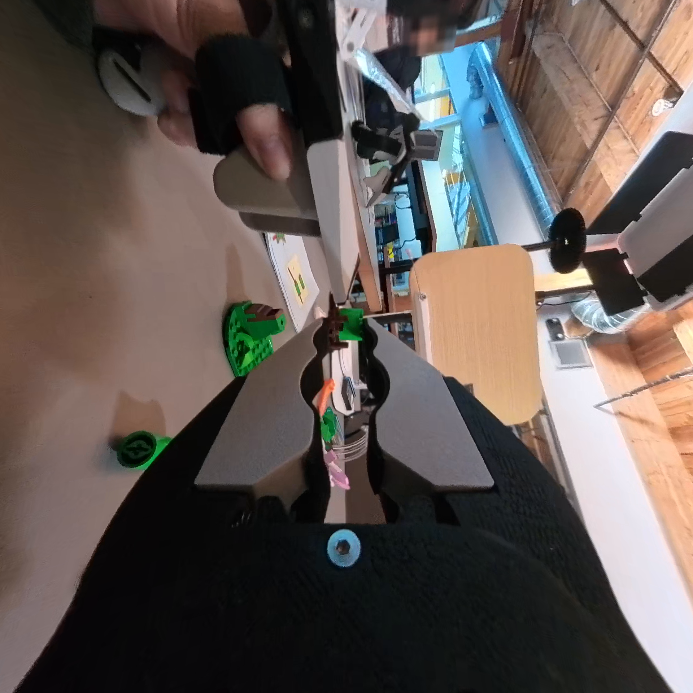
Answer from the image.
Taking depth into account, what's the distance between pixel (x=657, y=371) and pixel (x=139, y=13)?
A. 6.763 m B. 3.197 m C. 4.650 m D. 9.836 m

C

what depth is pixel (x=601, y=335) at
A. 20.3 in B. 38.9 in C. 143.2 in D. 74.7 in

C

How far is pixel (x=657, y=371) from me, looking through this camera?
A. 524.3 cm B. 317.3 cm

B

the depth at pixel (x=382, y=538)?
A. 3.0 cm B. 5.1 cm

B

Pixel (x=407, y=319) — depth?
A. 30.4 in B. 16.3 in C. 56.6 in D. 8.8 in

A

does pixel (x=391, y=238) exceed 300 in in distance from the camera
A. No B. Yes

A

